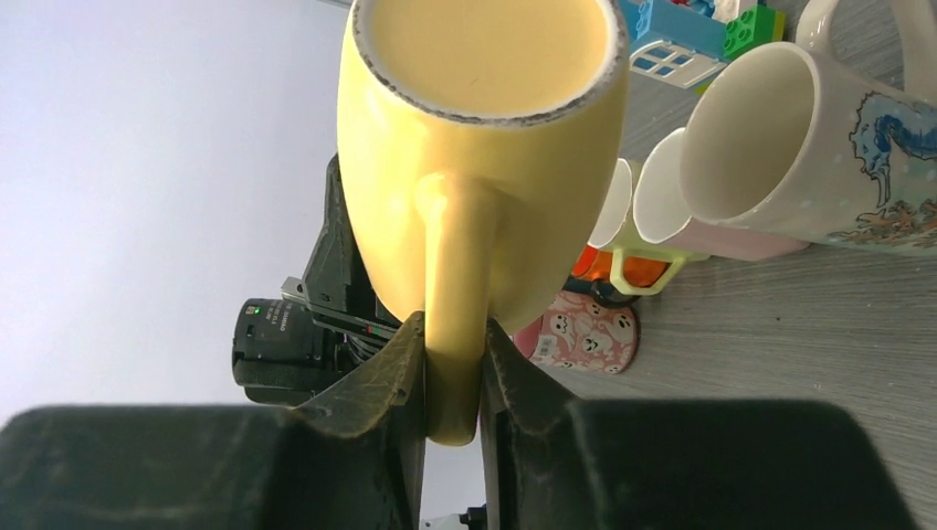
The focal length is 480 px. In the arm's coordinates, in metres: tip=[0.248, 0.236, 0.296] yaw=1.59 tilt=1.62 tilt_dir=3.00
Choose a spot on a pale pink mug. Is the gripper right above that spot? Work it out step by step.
Pale pink mug: at (669, 226)
Spot straight below the gripper: right of the picture
Error right in the picture ≈ -0.039 m
Error up in the picture ≈ 0.175 m
Picture right, in the arm's axes = (cos(yaw), sin(yaw)) = (cos(1.59), sin(1.59)) = (-0.019, 1.000)
Picture up, in the arm's axes = (-sin(yaw), cos(yaw)) = (-1.000, -0.019)
Move = error right × picture right + error up × picture up = -0.039 × (-0.019, 1.000) + 0.175 × (-1.000, -0.019) = (-0.174, -0.042) m
Goal = tip + move = (0.248, 0.236) + (-0.174, -0.042) = (0.074, 0.194) m
Distance to move = √((-0.174)² + (-0.042)²) = 0.179 m
Lined up (within 0.02 m)? 0.179 ≥ 0.02, so no
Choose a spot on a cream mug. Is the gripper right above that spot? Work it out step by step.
Cream mug: at (483, 82)
Spot straight below the gripper: right of the picture
Error right in the picture ≈ 0.078 m (measured in the arm's xy plane; from this camera angle, the point appears left of the landing spot)
Error up in the picture ≈ -0.011 m
Picture right, in the arm's axes = (cos(yaw), sin(yaw)) = (cos(1.59), sin(1.59)) = (-0.019, 1.000)
Picture up, in the arm's axes = (-sin(yaw), cos(yaw)) = (-1.000, -0.019)
Move = error right × picture right + error up × picture up = 0.078 × (-0.019, 1.000) + (-0.011) × (-1.000, -0.019) = (0.010, 0.078) m
Goal = tip + move = (0.248, 0.236) + (0.010, 0.078) = (0.258, 0.314) m
Distance to move = √(0.010² + 0.078²) = 0.079 m
Lined up (within 0.02 m)? 0.079 ≥ 0.02, so no
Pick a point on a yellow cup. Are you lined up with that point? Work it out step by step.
Yellow cup: at (616, 237)
Spot straight below the gripper: right of the picture
Error right in the picture ≈ -0.083 m
Error up in the picture ≈ 0.217 m
Picture right, in the arm's axes = (cos(yaw), sin(yaw)) = (cos(1.59), sin(1.59)) = (-0.019, 1.000)
Picture up, in the arm's axes = (-sin(yaw), cos(yaw)) = (-1.000, -0.019)
Move = error right × picture right + error up × picture up = -0.083 × (-0.019, 1.000) + 0.217 × (-1.000, -0.019) = (-0.215, -0.087) m
Goal = tip + move = (0.248, 0.236) + (-0.215, -0.087) = (0.033, 0.149) m
Distance to move = √((-0.215)² + (-0.087)²) = 0.232 m
Lined up (within 0.02 m)? 0.232 ≥ 0.02, so no
